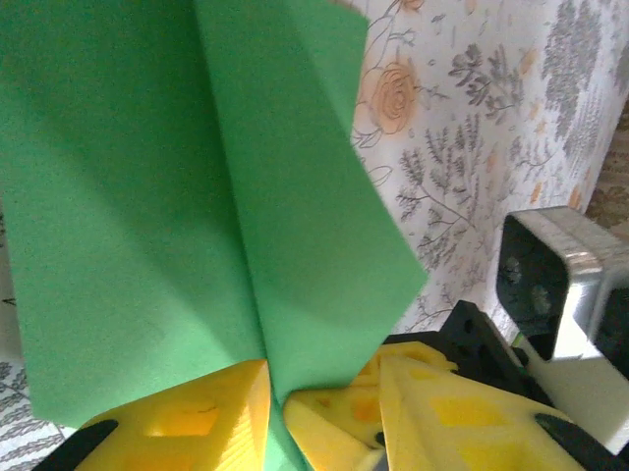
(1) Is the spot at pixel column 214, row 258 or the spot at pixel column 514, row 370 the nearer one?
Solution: The spot at pixel column 214, row 258.
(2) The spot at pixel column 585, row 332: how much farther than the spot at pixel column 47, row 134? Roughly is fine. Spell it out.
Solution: Four centimetres.
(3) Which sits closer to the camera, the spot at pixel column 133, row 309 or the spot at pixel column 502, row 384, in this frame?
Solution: The spot at pixel column 133, row 309.
